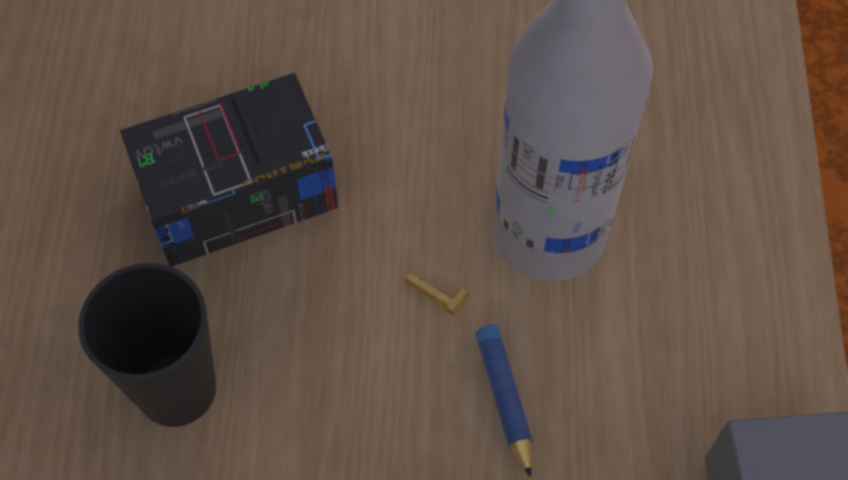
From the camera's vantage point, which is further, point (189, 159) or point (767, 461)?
point (189, 159)

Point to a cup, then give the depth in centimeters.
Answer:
(150, 338), 75.3 centimeters

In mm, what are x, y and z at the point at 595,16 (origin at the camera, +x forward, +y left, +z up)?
(598, -83, 108)

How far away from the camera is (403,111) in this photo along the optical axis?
0.867 meters

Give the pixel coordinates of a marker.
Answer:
(506, 394)

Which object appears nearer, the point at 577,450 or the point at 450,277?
the point at 577,450

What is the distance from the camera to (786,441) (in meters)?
0.682

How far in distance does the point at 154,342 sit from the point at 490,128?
0.273 m

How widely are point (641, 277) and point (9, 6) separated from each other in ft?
1.628

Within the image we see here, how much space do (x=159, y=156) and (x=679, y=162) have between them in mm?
347

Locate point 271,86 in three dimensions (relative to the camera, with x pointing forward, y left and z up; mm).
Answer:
(798, 98, 99)

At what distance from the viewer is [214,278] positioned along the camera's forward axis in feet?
2.647

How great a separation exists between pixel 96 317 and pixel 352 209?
0.665ft

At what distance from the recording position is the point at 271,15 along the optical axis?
0.906m

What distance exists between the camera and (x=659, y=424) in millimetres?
761

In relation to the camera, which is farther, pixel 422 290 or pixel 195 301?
pixel 422 290

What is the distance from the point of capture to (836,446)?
681 mm

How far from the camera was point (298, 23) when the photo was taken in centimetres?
90.3

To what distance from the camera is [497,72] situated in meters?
0.882
